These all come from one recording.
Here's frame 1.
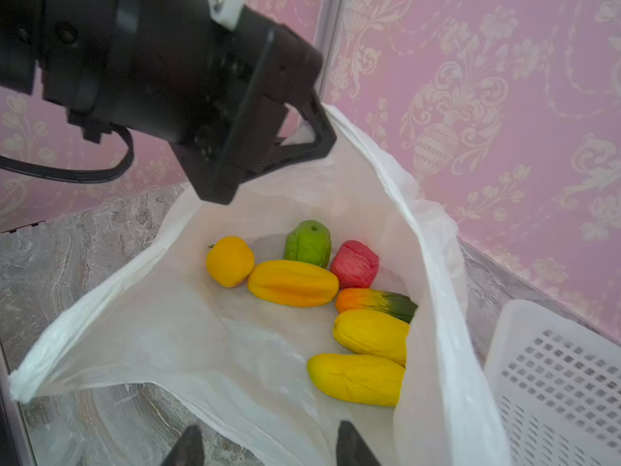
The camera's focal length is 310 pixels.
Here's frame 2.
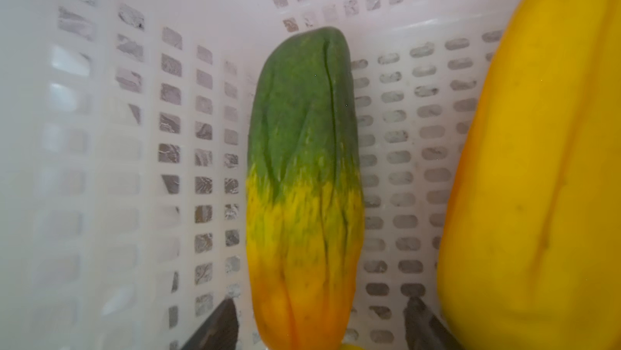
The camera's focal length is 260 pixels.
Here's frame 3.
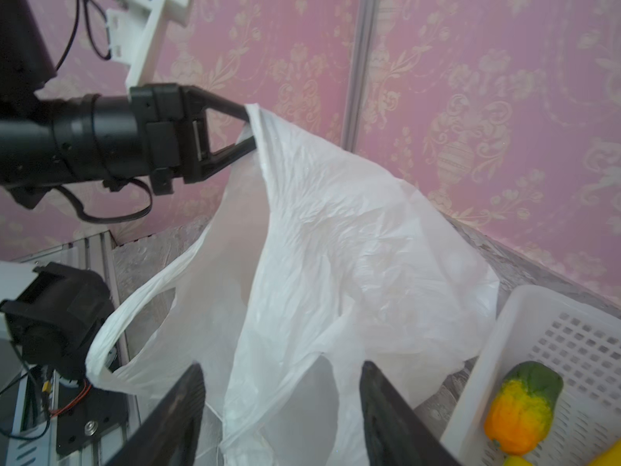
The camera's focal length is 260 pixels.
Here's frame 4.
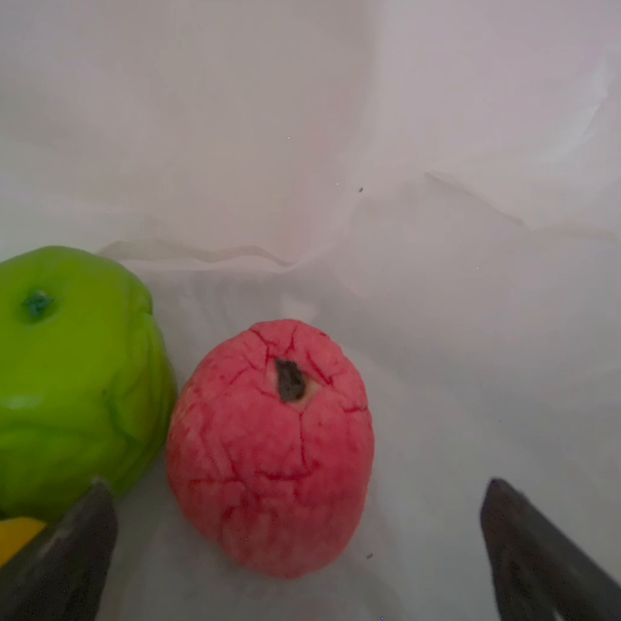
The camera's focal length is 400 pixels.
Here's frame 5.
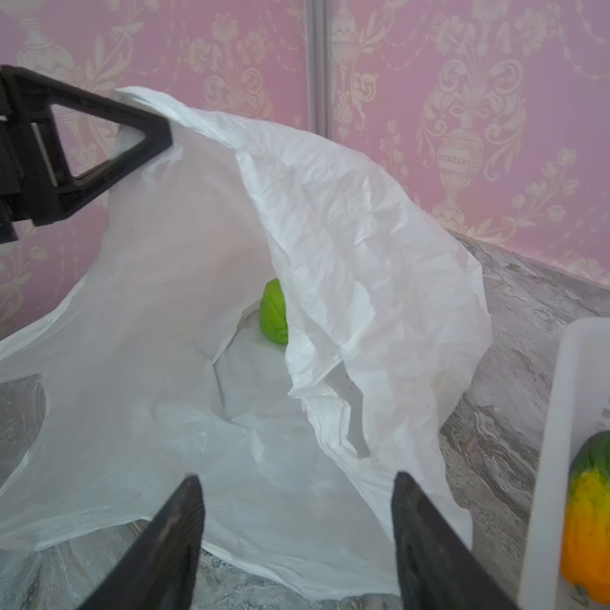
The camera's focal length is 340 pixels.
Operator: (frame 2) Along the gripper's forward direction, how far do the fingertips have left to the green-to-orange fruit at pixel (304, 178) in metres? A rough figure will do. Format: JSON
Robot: {"answer_m": 0.02}
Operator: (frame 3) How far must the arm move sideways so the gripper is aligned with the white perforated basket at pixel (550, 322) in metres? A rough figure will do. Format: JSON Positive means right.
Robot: {"right_m": 0.35}
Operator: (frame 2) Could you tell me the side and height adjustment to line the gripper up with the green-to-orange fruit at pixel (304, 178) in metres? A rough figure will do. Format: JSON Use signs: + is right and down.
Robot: {"right_m": 0.00, "down_m": -0.04}
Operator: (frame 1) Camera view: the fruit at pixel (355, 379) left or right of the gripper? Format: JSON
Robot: {"answer": "right"}
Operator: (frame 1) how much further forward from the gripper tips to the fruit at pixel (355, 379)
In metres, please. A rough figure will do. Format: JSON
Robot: {"answer_m": 0.18}
